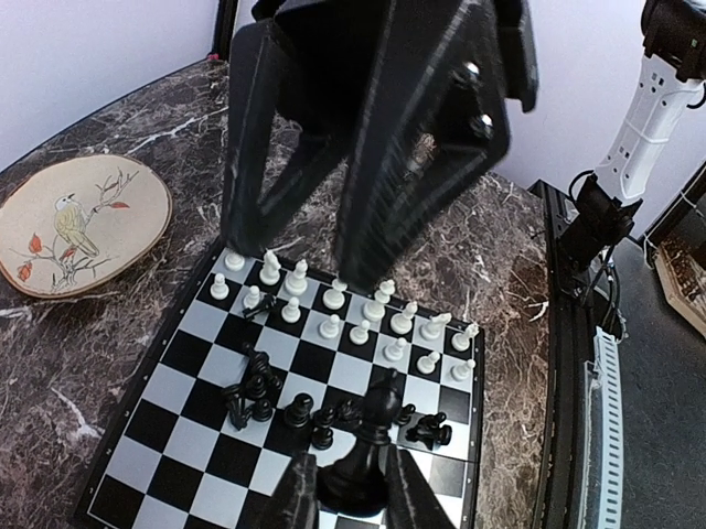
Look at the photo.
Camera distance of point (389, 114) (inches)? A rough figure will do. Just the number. 3
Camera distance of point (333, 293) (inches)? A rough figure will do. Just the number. 13
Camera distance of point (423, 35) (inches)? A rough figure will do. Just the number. 3
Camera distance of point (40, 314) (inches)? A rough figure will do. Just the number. 10
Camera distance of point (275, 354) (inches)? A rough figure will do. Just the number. 11
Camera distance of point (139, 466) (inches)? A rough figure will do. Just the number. 8
